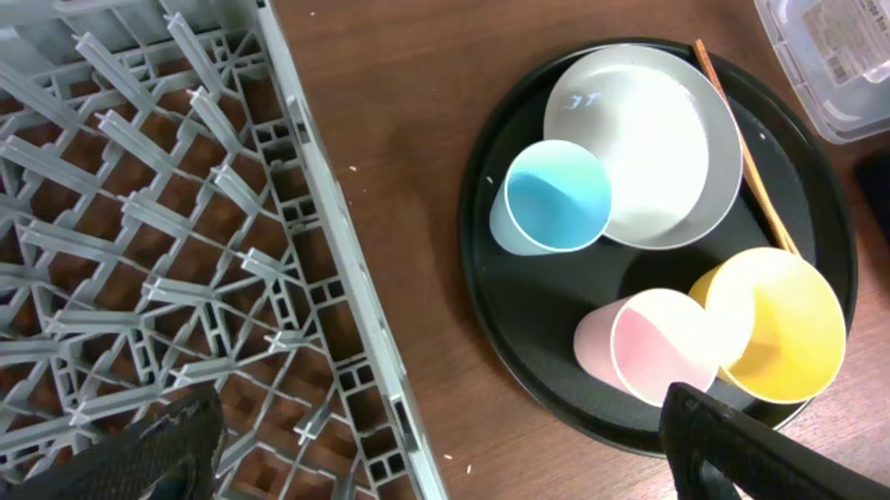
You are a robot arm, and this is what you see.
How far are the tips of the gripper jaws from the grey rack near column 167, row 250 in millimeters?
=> 321 millimeters
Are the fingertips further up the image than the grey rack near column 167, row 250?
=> no
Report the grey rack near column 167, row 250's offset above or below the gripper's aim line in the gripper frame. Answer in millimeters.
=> down: 76 millimeters
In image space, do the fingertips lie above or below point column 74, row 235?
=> below
